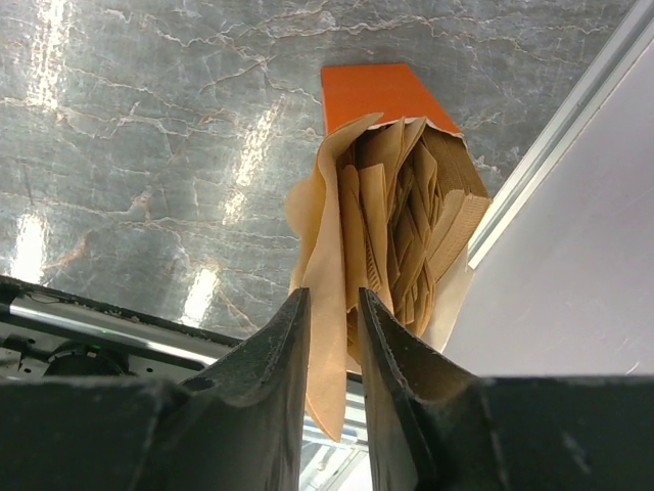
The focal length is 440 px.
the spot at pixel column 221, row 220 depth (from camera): 34 cm.
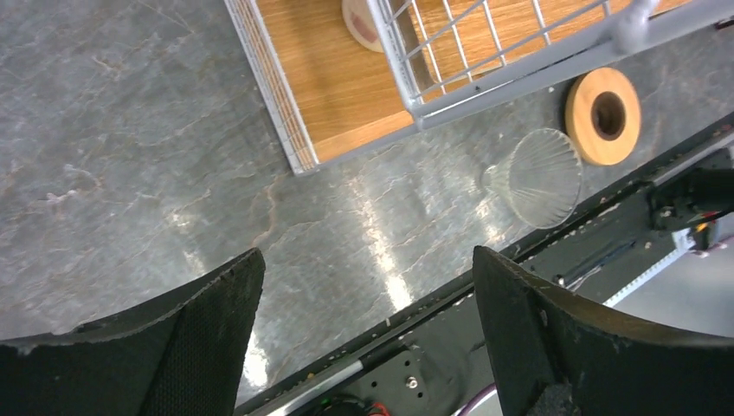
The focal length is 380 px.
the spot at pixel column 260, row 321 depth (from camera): 34 cm.
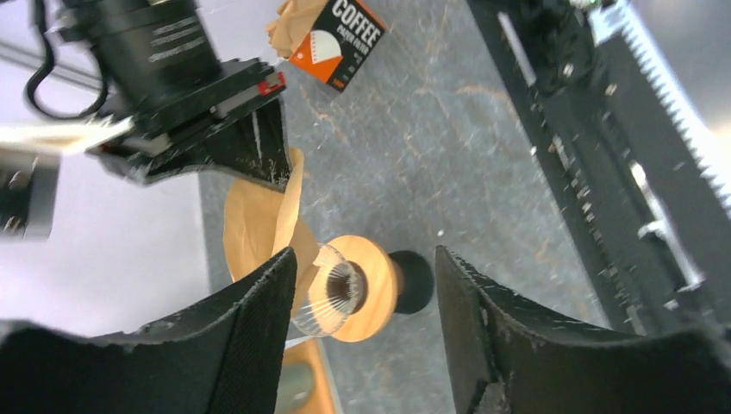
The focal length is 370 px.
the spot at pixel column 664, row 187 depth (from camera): 39 cm.
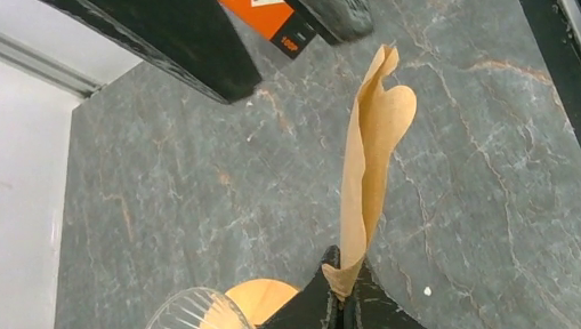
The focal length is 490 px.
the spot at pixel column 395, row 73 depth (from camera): 49 cm.
